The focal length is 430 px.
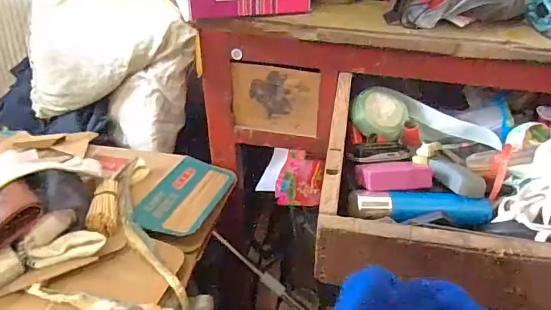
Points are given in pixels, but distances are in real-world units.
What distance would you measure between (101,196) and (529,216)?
20.10 inches

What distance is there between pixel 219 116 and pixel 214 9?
0.185 meters

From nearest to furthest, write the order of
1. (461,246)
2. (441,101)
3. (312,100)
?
1. (461,246)
2. (312,100)
3. (441,101)

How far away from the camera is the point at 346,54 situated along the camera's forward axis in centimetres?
57.6

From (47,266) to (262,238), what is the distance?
736 mm

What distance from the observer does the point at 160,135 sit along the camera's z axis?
0.885 m

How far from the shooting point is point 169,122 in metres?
0.892

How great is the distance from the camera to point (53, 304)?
0.476 m

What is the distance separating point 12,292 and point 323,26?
46.4 centimetres

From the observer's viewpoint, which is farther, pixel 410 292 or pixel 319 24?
pixel 319 24

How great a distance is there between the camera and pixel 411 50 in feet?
1.782

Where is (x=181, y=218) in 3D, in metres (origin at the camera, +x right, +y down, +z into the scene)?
(-0.124, 0.084, 0.601)

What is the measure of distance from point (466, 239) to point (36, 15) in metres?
0.928

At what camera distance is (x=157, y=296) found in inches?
20.12

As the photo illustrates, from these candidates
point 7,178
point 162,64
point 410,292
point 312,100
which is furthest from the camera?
point 162,64

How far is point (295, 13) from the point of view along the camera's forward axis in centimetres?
57.3

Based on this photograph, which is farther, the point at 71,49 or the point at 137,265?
the point at 71,49

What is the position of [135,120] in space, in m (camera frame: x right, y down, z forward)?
(-0.280, -0.071, 0.898)

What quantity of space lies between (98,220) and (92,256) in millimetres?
46

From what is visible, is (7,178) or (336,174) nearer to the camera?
(336,174)

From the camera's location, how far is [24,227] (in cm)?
51.3

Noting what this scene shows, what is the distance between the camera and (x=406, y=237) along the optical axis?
1.371 feet

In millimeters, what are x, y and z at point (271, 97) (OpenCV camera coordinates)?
(-4, -87, 648)
